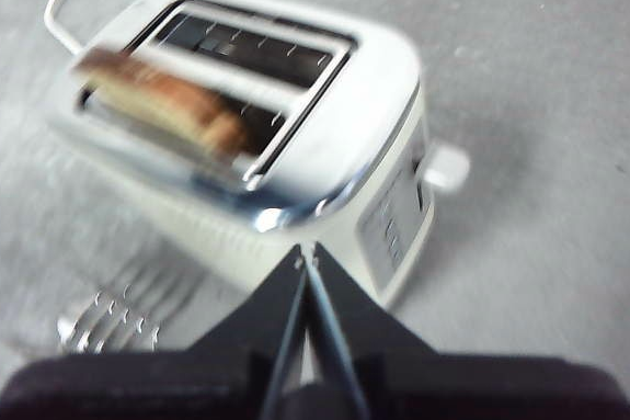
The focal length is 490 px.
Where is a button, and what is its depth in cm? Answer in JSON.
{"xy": [443, 166], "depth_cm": 29.0}
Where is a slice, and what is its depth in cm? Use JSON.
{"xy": [169, 108], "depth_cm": 26.9}
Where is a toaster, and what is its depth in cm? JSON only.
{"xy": [277, 135], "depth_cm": 26.9}
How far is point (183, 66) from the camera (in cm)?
32.6
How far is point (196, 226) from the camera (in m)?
0.31
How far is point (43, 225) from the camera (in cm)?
51.6
